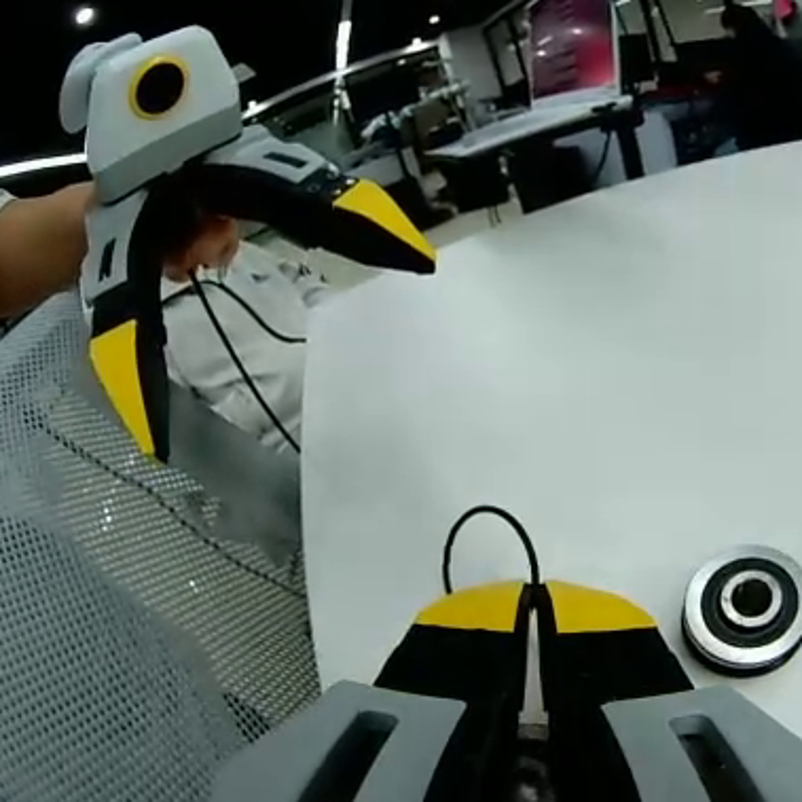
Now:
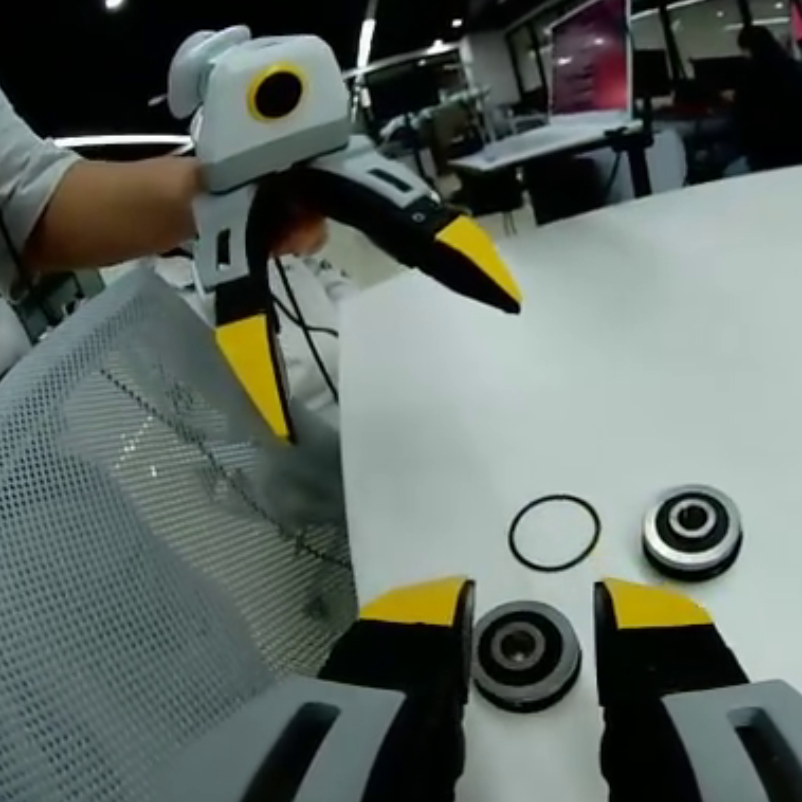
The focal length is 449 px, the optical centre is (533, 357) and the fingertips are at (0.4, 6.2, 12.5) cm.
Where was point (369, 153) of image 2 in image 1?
[265, 139]
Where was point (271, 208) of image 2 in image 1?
[168, 214]
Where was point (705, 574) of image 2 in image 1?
[763, 670]
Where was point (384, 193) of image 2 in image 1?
[277, 173]
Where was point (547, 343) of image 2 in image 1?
[529, 335]
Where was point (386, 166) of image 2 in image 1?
[283, 148]
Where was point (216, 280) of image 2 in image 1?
[96, 292]
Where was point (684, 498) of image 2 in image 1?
[739, 568]
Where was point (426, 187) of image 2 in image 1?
[326, 162]
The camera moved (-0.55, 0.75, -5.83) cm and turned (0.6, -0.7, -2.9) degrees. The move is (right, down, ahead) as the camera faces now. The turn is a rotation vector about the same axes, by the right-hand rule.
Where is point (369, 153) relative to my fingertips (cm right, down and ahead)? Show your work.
In image 1: (265, 139)
Lens distortion: too large to triangulate
Depth ≈ 19.8 cm
Right of the camera ≈ -8.2 cm
Down from the camera ≈ -10.3 cm
From the fingertips = (right, down, depth) − fingertips = (-8.2, -10.3, 19.8) − (0.4, 6.2, 12.5) = (-8.6, -16.5, 7.3) cm
If I closed now, would that point be between the fingertips? no
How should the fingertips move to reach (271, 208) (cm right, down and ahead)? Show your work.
In image 1: (168, 214)
Lens distortion: too large to triangulate
Depth ≈ 19.3 cm
Right of the camera ≈ -13.4 cm
Down from the camera ≈ -7.7 cm
From the fingertips = (right, down, depth) − fingertips = (-13.4, -7.7, 19.3) − (0.4, 6.2, 12.5) = (-13.8, -13.9, 6.8) cm
If I closed now, would that point be between the fingertips? no
